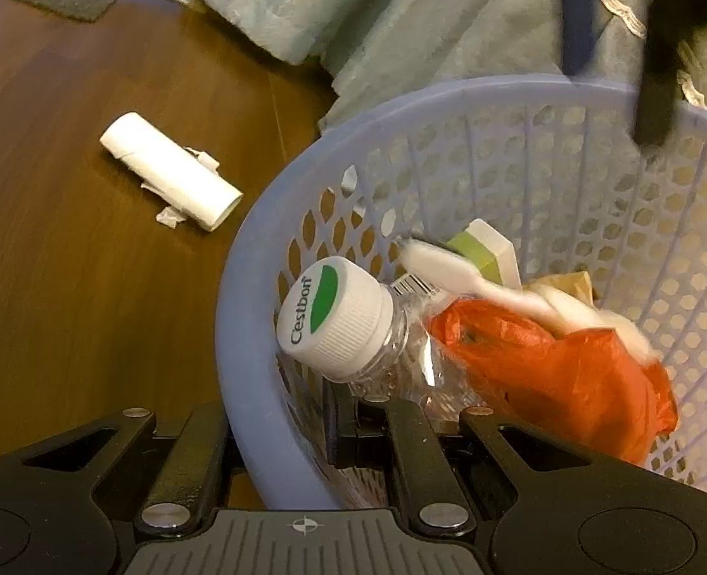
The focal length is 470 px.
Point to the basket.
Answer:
(433, 106)

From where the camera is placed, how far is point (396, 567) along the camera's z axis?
53 millimetres

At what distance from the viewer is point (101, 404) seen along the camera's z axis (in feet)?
0.740

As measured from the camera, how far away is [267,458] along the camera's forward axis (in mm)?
93

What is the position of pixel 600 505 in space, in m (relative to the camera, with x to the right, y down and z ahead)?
(0.039, 0.031, 0.066)

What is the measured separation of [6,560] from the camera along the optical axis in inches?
1.78

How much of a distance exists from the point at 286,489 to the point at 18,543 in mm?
50

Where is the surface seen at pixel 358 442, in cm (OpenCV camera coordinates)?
(0.2, 3.2, 10.3)

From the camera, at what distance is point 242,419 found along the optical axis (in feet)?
0.318

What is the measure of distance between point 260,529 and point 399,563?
0.019 meters

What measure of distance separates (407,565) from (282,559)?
1.5 centimetres

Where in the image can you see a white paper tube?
[173, 172]

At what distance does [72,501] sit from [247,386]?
48mm

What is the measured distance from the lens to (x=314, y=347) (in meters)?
0.123

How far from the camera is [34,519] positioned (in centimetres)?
5.4

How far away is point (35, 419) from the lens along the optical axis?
196mm
